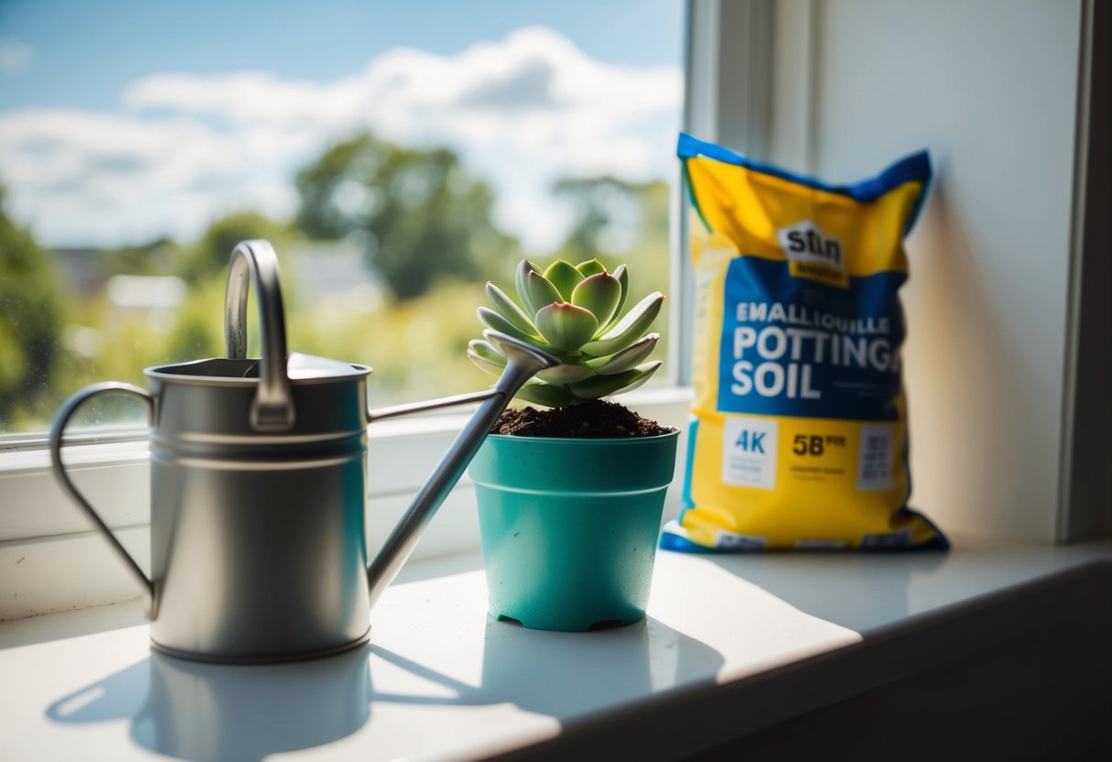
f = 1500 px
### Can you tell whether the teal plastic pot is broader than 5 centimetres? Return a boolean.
True

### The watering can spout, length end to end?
Probably 16.7 centimetres.

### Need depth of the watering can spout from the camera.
That's 82.6 centimetres.

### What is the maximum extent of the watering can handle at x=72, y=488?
around 11.9 centimetres

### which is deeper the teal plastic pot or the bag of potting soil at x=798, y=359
the bag of potting soil

